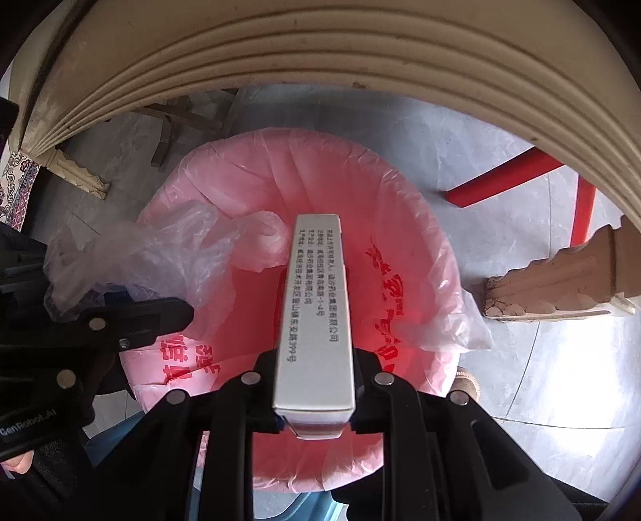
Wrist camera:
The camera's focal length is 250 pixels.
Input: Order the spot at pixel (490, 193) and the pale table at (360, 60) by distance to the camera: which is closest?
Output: The pale table at (360, 60).
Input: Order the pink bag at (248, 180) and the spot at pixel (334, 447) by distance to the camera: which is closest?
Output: The spot at pixel (334, 447).
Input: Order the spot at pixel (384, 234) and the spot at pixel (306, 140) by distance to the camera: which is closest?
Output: The spot at pixel (306, 140).
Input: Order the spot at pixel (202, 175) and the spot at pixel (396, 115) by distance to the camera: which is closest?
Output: The spot at pixel (202, 175).
